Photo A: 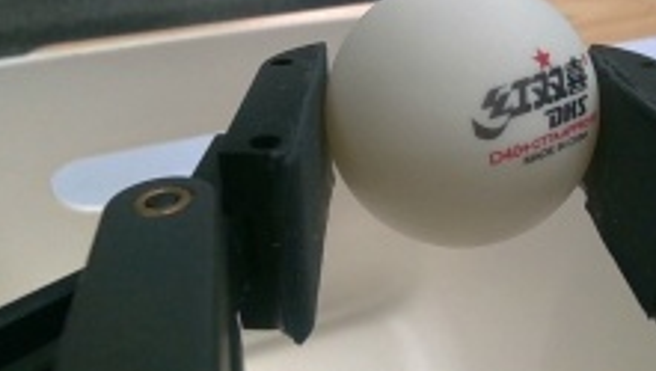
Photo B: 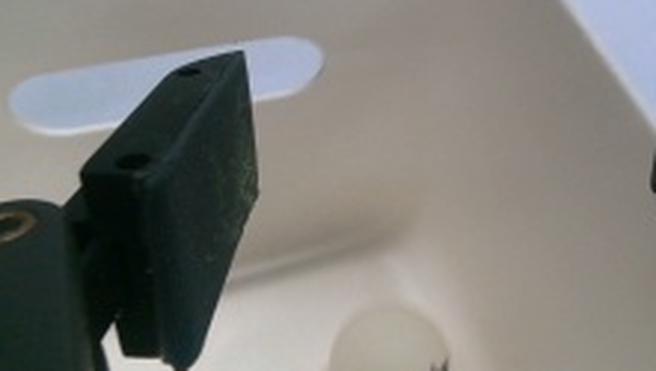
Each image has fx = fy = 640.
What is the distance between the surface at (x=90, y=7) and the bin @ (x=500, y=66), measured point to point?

The distance is about 10.3 centimetres.

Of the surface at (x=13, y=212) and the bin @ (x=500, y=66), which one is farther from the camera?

It would be the bin @ (x=500, y=66).

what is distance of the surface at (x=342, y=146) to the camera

Close to 21.7 centimetres.

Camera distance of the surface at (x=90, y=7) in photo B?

Estimated at 15.6 centimetres.

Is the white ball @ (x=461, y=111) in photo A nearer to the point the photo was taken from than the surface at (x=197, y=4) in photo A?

yep

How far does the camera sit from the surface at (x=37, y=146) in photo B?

18.2 centimetres from the camera.

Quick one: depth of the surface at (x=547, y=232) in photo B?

The depth is 17.6 centimetres.

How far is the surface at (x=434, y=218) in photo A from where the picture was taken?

Estimated at 10.2 centimetres.

